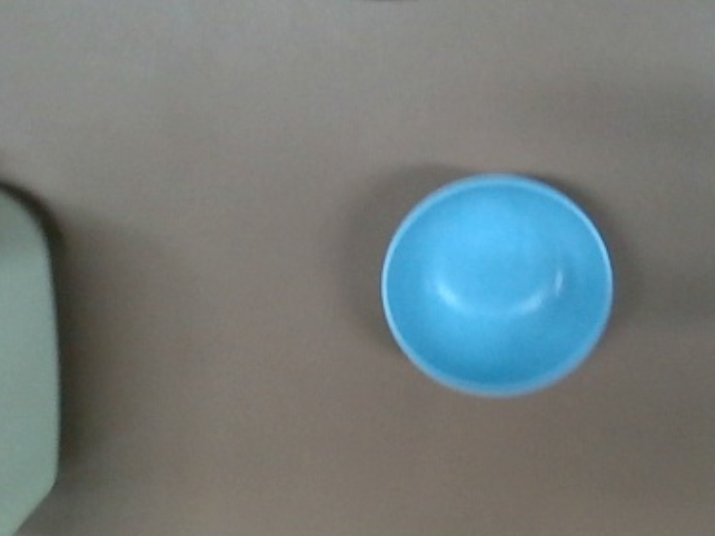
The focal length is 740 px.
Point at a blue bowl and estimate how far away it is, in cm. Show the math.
Position in the image: (496, 279)
Edges: (382, 286), (611, 286)
Size in the image = 611 - 382 = 229 px
Real size: about 13.9 cm
Depth = focal length * real size / size in the image = 740 * 13.9 / 229 = 44.9 cm
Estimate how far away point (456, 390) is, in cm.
52.1
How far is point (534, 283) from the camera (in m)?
0.48
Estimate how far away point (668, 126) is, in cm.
44.8
